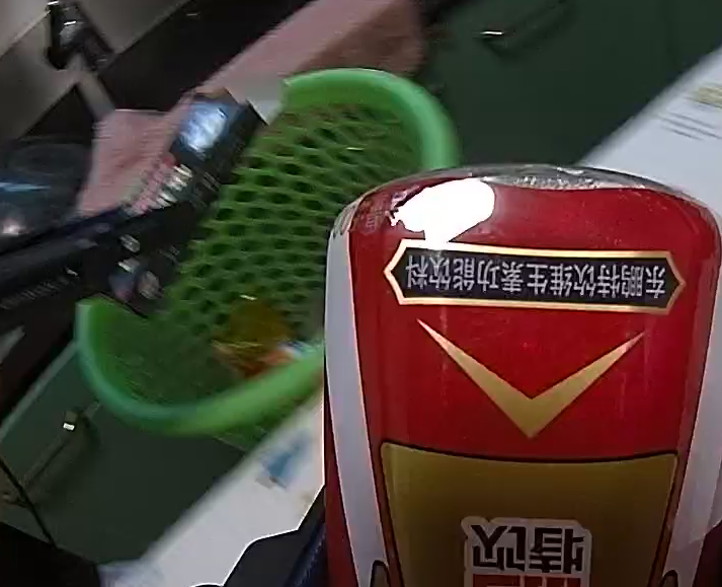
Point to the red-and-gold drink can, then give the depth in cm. x=532, y=506, 7.1 centimetres
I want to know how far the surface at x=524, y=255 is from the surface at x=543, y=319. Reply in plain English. The direct distance between the surface at x=524, y=255 and the surface at x=543, y=319 works out to 0.9 centimetres.
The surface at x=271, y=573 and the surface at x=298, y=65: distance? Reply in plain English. The distance of the surface at x=271, y=573 from the surface at x=298, y=65 is about 49.1 centimetres.
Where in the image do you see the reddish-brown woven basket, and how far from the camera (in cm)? I can't find the reddish-brown woven basket in this picture.
